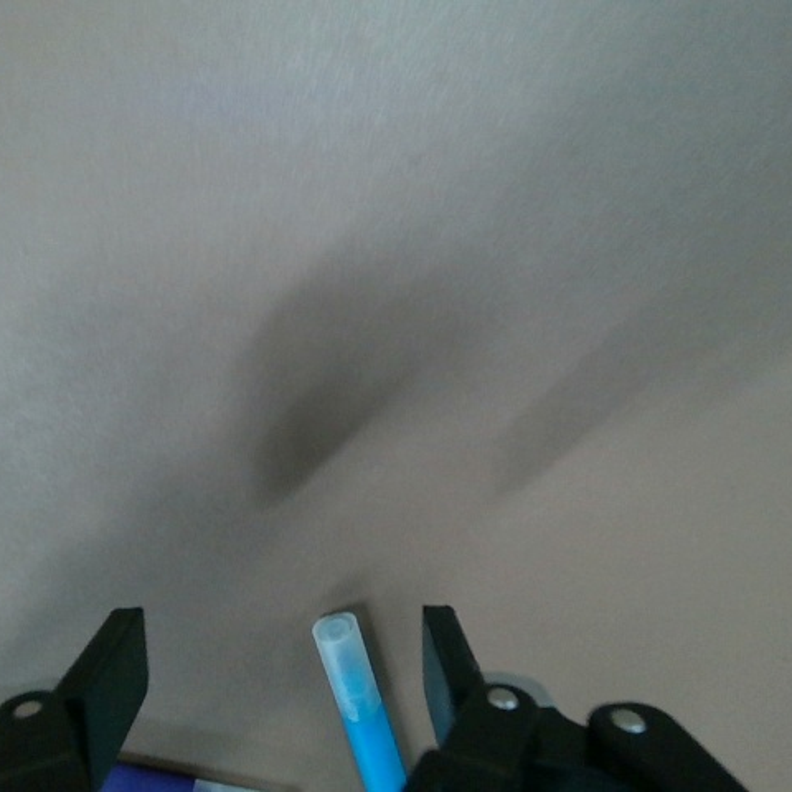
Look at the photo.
Question: Tell me how much farther the gripper must advance to line up with the blue marker at <339, 636>.
Answer: 4.5cm

Question: Tell me whether the blue marker at <339, 636> sits left of the fingers.
Answer: no

Question: Figure out if the end effector must move up or down in its own image frame to point at the blue marker at <339, 636>.
Answer: down

